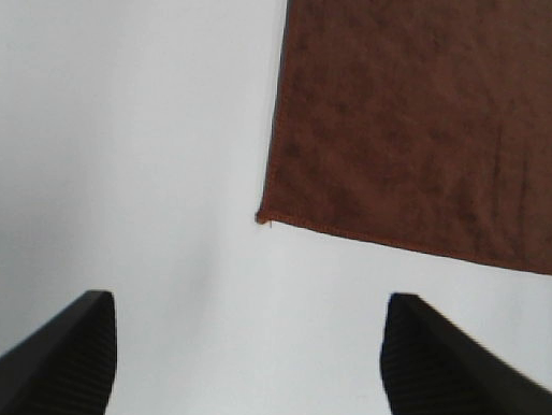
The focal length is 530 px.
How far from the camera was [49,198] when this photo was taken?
228mm

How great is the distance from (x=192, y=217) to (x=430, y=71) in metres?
0.20

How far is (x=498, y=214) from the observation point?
0.39m

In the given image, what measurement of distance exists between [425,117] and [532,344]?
18.6 centimetres

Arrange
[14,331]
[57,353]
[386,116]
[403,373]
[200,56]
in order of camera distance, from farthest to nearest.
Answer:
1. [386,116]
2. [200,56]
3. [14,331]
4. [403,373]
5. [57,353]

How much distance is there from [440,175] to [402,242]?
57 millimetres

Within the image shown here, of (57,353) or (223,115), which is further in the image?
(223,115)

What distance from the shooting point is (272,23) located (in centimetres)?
29.8

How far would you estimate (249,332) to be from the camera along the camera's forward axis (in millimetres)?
276

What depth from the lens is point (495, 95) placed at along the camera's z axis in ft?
1.29

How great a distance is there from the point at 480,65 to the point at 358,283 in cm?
19.0

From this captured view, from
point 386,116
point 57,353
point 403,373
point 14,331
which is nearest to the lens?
point 57,353

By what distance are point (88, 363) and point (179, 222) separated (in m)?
0.16

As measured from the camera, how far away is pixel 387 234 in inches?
12.97

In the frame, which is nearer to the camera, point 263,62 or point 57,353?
point 57,353

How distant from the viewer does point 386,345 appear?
0.402 ft

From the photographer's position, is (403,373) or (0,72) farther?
(0,72)

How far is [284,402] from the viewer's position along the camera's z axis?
0.933 feet

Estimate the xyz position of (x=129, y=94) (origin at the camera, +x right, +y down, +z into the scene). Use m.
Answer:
(-0.070, -0.054, 0.251)

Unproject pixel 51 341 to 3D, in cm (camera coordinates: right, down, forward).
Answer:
(-3.9, 2.3, 9.1)

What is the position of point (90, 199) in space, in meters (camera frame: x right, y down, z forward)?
(-0.084, -0.004, 0.237)

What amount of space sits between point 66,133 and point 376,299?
0.652ft

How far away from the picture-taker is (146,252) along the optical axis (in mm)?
249
